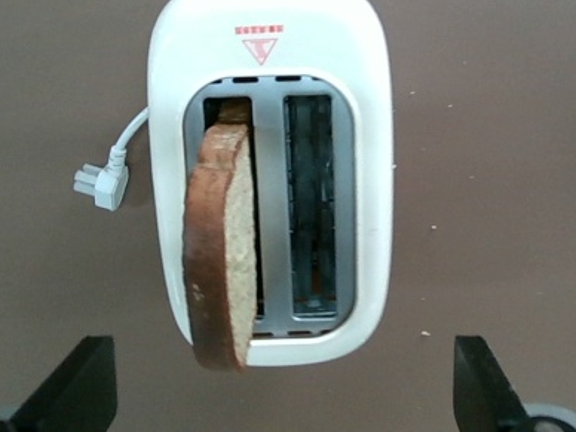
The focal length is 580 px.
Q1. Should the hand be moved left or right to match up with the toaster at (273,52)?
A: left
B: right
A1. A

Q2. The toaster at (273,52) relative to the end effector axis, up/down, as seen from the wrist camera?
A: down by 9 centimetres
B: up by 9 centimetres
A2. B

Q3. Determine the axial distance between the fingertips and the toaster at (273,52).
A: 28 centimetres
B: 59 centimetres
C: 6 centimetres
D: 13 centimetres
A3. D

